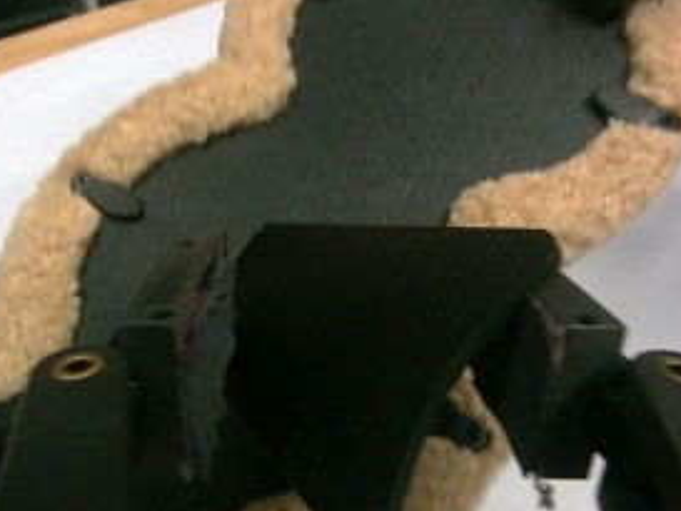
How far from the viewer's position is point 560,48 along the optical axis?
0.508 ft

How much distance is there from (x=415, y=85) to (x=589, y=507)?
143 mm

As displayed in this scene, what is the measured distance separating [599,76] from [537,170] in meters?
0.047

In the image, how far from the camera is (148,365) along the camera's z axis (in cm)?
6.9

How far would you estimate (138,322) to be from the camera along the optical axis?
0.069 meters

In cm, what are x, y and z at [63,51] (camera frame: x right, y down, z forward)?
(-19.9, -14.7, 37.2)

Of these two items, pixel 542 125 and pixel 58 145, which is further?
pixel 58 145

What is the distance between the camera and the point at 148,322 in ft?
0.225

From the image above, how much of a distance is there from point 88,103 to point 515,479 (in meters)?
0.294

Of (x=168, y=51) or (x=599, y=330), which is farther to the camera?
(x=168, y=51)

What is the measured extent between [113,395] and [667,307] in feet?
0.811

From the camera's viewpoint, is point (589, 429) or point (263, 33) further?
point (263, 33)

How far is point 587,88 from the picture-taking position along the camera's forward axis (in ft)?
0.460

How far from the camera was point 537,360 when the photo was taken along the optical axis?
7.6 cm

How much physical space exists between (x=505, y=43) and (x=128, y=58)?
0.282 meters

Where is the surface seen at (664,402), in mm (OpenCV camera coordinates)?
(36, 16, 63)

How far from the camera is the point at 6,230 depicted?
23.3cm

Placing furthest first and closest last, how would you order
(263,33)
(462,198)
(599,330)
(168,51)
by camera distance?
(168,51) > (263,33) > (462,198) > (599,330)

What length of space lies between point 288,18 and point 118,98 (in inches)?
7.29

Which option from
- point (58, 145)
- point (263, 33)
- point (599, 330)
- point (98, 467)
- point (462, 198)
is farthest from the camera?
point (58, 145)

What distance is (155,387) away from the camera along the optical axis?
0.226 feet

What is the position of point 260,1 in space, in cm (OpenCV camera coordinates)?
(-2.6, -8.3, 17.4)

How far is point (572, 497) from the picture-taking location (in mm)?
179
